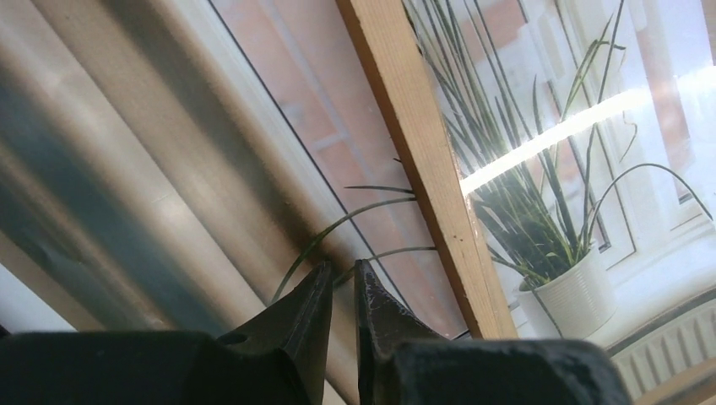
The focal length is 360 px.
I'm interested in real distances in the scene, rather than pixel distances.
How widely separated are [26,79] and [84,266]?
67 mm

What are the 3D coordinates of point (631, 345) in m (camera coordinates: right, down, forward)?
(0.149, 0.077, 0.199)

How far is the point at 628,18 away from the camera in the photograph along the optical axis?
0.14m

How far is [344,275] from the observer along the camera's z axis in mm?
157

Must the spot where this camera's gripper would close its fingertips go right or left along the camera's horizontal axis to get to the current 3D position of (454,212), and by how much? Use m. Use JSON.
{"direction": "right", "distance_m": 0.042}

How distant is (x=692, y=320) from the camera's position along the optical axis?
7.90 inches

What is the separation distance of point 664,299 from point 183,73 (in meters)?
0.25

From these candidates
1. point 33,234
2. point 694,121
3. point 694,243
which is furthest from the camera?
point 694,243

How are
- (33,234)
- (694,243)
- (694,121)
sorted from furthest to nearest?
(694,243) > (694,121) > (33,234)

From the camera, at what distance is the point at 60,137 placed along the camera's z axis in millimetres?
124

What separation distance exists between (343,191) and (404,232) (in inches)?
1.27

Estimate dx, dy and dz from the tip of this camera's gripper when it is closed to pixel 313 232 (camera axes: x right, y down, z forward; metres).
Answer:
(-0.013, -0.014, 0.002)

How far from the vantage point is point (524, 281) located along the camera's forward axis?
174 mm

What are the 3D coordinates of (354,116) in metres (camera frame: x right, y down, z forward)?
(-0.004, -0.035, 0.139)

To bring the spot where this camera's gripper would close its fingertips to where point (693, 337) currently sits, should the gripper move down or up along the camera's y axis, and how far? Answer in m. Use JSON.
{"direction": "down", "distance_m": 0.050}

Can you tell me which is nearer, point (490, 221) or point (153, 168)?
point (153, 168)

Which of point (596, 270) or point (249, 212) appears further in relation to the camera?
point (596, 270)

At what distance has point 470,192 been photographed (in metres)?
0.16

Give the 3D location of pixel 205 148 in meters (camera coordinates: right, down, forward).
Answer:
(-0.058, -0.021, 0.133)

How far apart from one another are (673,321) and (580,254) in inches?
3.21

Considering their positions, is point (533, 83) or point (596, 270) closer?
point (533, 83)

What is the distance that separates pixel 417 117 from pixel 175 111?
86 millimetres

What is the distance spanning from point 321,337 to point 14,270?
12.1 centimetres

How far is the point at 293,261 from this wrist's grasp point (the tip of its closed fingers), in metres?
0.02

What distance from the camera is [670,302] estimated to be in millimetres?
195

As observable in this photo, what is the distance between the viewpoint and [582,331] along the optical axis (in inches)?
7.46

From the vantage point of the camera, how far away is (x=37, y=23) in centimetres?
11.4
